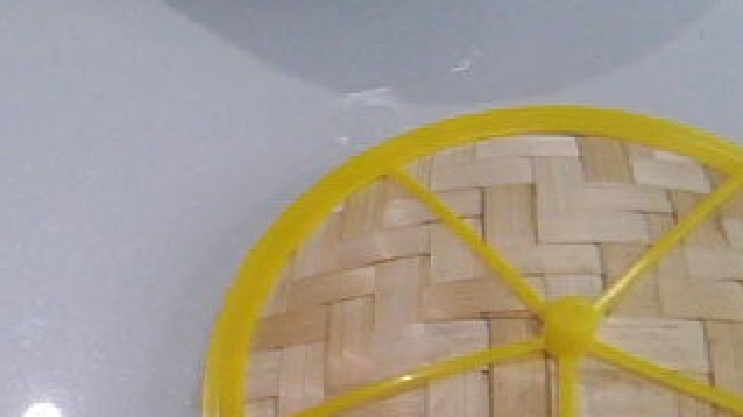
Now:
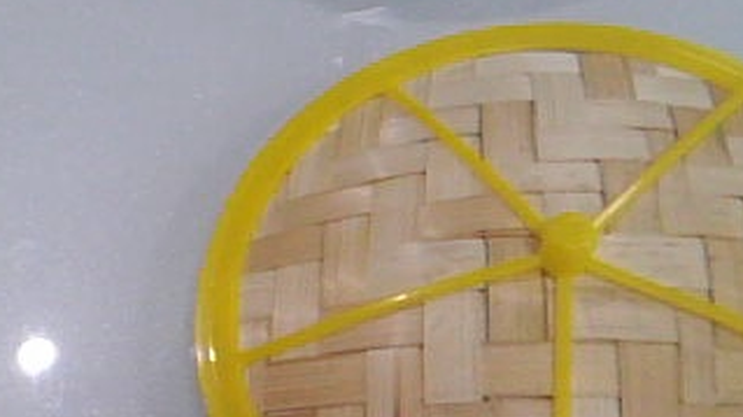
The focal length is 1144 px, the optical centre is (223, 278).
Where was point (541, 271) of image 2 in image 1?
[543, 353]
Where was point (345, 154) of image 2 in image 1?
[350, 235]
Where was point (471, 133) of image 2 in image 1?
[473, 216]
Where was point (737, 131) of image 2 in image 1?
[734, 214]
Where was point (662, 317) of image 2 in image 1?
[664, 400]
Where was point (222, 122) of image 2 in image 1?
[229, 201]
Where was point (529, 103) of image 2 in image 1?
[530, 186]
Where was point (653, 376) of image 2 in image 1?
out of view
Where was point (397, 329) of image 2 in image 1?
[401, 410]
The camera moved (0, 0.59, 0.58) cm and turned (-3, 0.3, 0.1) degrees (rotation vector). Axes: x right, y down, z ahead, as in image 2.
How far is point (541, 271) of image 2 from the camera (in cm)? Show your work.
In image 1: (543, 353)
Lens distortion: small
Without the rotation = (543, 353) rotated by (3, -0.3, -0.1) degrees = (536, 292)
Shift in y = 292 − 271 = 21 px
Pixels from centre = 292 − 278 = 14 px
Depth = (focal length × move down − pixels from centre × move ahead) / shift = (1144 × 0.59 − 14 × 0.58) / 21 = (674.96 − 8.12) / 21 = 666.84 / 21 = 31.8 cm
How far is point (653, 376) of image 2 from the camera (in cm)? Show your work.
In image 1: out of view, so can't triangulate
Depth by eye ≈ 30.7 cm
